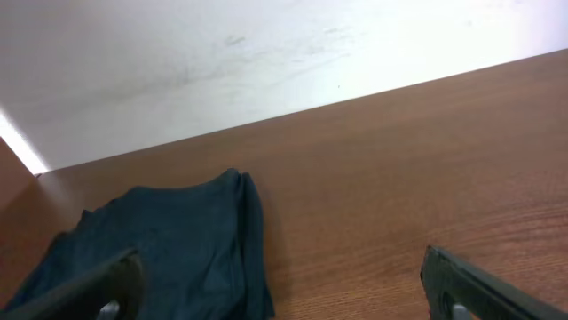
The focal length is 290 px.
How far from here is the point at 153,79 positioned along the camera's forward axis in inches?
22.62

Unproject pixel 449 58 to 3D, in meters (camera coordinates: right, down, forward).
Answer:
(0.340, -0.211, 0.590)

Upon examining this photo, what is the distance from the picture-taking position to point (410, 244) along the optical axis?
11.46 inches

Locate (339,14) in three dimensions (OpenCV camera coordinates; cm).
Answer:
(10.2, -27.2, 53.5)

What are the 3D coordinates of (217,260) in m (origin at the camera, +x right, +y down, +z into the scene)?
(-0.067, 0.100, 0.286)

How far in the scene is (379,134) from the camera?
478mm

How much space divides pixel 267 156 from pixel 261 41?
226mm

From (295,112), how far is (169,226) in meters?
0.374

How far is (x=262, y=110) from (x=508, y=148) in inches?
17.09

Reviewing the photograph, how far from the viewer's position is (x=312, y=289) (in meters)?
0.274

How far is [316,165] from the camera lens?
445 mm

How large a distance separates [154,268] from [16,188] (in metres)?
0.535

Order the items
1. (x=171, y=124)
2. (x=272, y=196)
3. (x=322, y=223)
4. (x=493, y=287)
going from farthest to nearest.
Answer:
1. (x=171, y=124)
2. (x=272, y=196)
3. (x=322, y=223)
4. (x=493, y=287)

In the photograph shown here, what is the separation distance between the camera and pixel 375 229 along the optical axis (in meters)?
0.316

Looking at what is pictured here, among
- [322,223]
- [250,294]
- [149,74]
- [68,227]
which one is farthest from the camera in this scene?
[149,74]

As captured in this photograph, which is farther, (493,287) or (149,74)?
(149,74)

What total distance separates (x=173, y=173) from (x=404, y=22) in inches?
20.45

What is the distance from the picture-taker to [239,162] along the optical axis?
0.504m

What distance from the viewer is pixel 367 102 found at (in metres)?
0.590

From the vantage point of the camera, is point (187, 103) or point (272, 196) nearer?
point (272, 196)

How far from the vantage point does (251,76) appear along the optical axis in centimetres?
58.4

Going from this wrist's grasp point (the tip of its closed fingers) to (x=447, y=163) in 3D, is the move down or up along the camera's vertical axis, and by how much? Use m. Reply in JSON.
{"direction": "up", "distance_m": 0.030}

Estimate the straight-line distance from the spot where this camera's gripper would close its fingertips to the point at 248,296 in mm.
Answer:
183

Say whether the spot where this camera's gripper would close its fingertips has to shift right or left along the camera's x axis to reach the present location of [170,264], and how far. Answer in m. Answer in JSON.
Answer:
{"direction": "left", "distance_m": 0.115}

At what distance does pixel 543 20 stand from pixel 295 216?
2.094 feet

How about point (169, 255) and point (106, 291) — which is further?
point (169, 255)

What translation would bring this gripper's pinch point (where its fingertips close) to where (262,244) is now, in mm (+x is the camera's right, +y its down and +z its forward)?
(-23, 55, 213)
